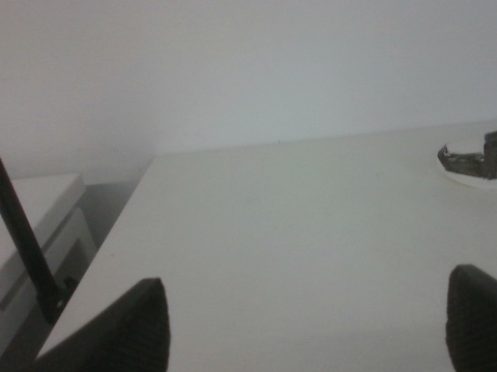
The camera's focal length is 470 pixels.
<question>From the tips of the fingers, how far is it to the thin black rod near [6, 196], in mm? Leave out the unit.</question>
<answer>405</answer>
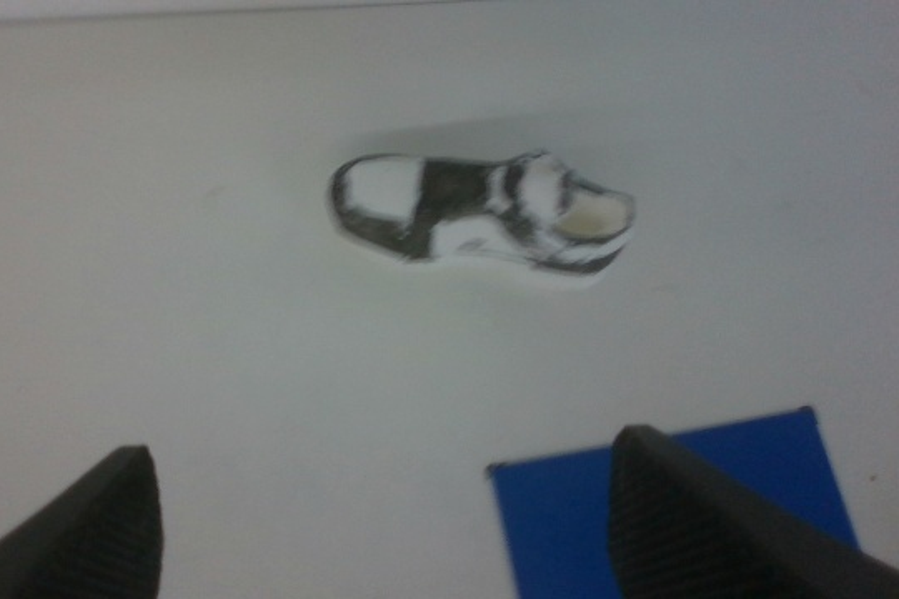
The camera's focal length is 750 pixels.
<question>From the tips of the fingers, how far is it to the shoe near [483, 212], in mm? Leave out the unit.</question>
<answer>282</answer>
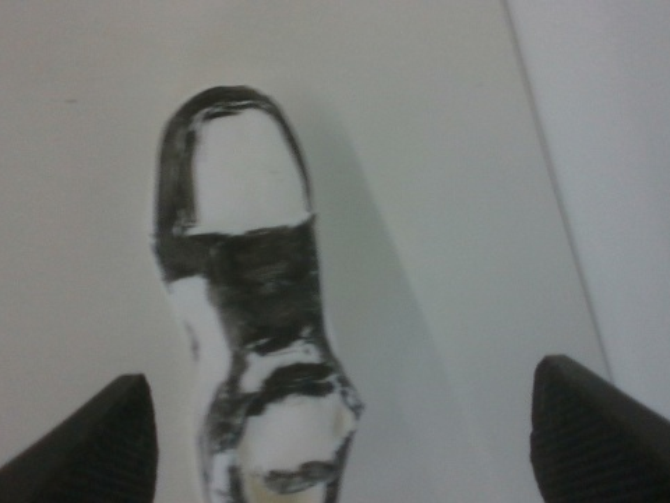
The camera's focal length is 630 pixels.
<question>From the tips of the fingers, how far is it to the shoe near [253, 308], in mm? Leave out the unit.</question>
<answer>78</answer>
